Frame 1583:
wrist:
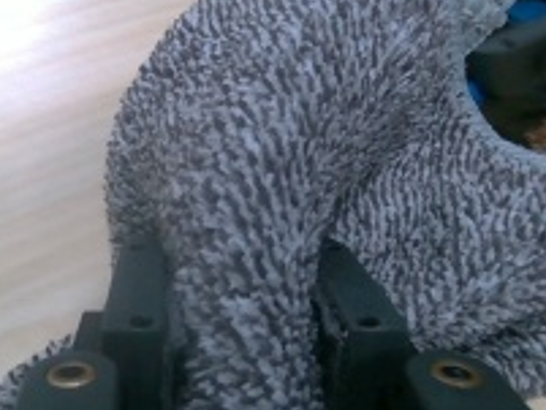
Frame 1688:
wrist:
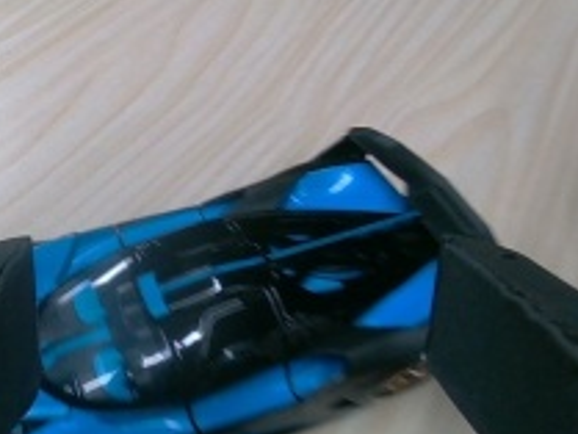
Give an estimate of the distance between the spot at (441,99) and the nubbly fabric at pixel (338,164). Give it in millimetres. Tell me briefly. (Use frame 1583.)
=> The distance is about 25 millimeters.
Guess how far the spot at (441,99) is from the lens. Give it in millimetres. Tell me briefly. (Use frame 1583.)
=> The camera is 110 millimeters from the spot at (441,99).
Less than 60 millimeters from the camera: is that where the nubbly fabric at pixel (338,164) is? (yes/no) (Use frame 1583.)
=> no
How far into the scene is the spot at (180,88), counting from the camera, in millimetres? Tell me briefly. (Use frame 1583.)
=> The camera is 96 millimeters from the spot at (180,88).
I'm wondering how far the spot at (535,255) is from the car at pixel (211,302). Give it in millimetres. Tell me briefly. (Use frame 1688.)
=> Around 120 millimeters.
